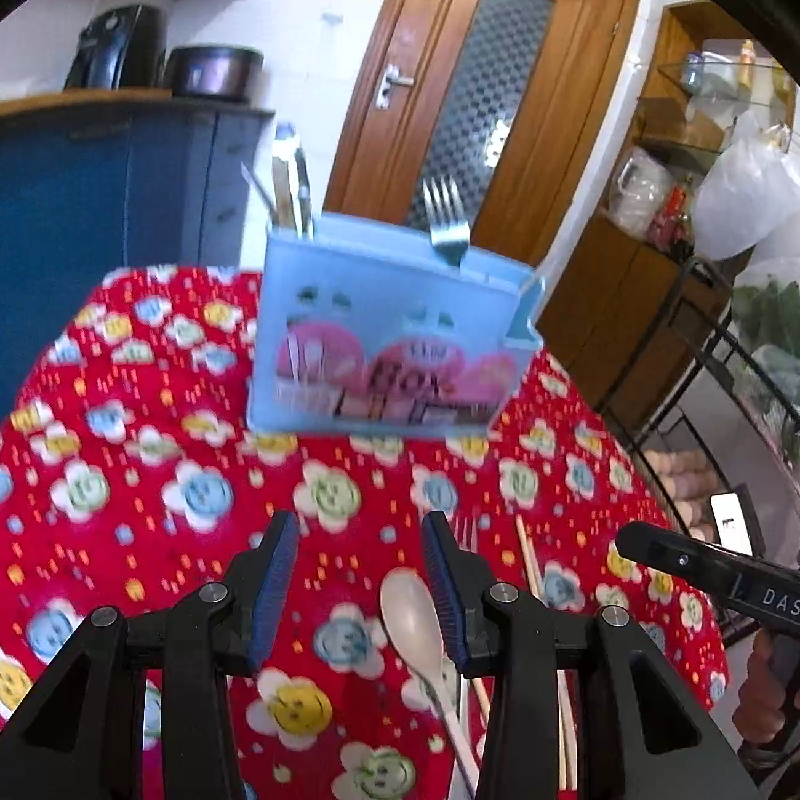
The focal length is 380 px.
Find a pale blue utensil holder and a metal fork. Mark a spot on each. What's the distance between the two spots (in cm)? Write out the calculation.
Pale blue utensil holder: pixel (378, 340), depth ~ 21.1 cm
Metal fork: pixel (444, 207), depth ~ 23.3 cm
Difference in the image plane ~ 11.6 cm
Depth difference = 23.3 - 21.1 = 2.2 cm
Straight-line distance = sqrt(difference in the image plane**2 + depth difference**2) = sqrt(11.6**2 + 2.2**2) = 11.8 cm
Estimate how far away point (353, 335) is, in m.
0.21
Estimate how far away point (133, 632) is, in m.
0.06
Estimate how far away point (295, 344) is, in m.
0.21
